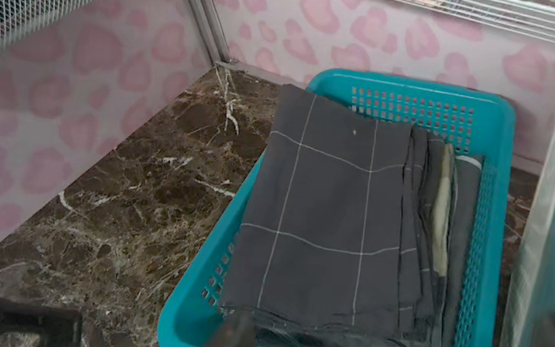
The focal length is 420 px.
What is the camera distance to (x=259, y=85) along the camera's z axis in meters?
0.738

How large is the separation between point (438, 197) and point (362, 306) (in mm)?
151

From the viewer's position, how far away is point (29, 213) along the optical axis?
2.239ft

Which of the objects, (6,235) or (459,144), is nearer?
(459,144)

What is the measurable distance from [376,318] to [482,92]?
31.6 cm

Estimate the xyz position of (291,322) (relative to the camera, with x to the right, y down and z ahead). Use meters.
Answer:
(0.019, 0.120, 0.402)

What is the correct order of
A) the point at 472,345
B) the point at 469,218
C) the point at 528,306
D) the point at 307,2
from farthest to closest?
the point at 307,2 → the point at 469,218 → the point at 472,345 → the point at 528,306

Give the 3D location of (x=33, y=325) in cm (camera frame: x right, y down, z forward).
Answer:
(-8.9, 5.2, 20.4)

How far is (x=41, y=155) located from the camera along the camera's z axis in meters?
0.697

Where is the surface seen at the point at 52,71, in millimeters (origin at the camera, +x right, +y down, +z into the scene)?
(-296, -138, 660)

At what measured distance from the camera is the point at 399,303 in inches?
15.40

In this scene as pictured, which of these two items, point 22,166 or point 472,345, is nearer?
point 472,345

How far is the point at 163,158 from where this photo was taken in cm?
67.9

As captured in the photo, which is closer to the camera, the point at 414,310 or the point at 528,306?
the point at 528,306

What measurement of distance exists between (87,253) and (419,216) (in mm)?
408

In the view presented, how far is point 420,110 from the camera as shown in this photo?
0.519 m

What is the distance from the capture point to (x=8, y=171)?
26.62 inches

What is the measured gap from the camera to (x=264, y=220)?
1.432 ft

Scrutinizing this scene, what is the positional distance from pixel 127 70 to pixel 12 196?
0.219 m

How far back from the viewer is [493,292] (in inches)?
12.96

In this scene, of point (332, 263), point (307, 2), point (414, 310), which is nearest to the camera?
point (414, 310)

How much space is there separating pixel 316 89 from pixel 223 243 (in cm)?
21.3

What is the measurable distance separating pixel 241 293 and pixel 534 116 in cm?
40.6
